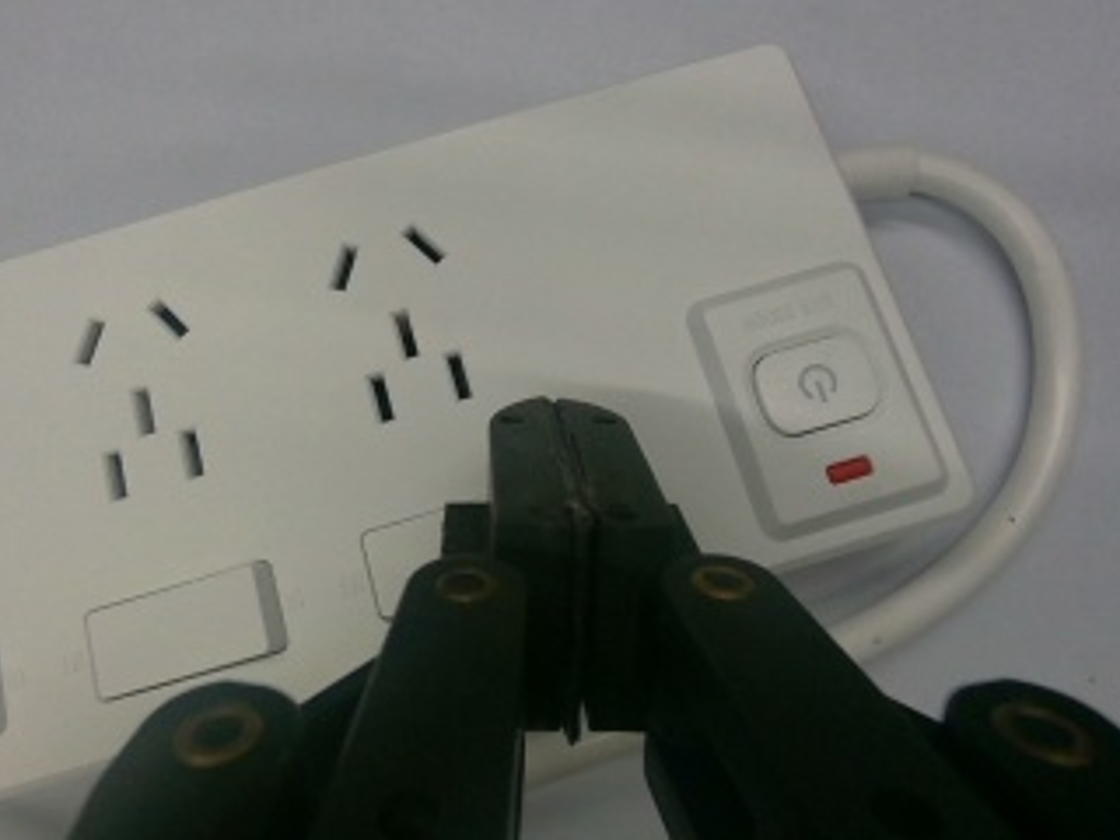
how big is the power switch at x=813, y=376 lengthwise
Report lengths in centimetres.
1.7 centimetres
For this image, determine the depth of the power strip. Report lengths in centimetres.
12.1 centimetres
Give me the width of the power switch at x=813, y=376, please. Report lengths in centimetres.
1.2 centimetres
